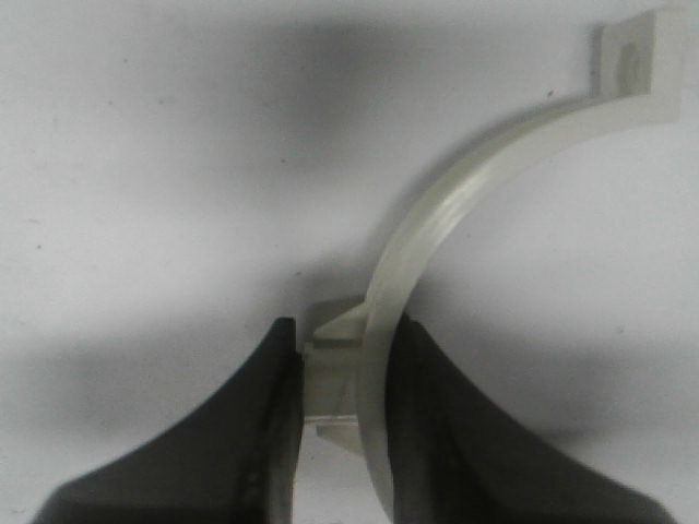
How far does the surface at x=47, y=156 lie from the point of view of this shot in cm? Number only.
11.7
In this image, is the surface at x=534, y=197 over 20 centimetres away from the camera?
Nope.
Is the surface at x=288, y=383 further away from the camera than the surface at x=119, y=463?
Yep.
